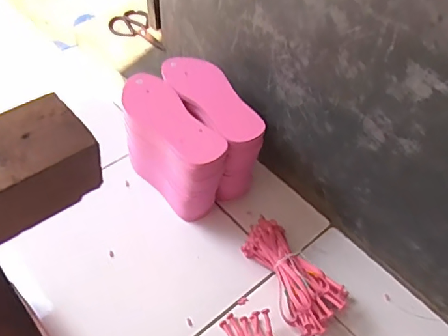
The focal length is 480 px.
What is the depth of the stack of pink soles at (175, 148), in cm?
85.8
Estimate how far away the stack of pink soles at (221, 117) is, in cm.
90.9
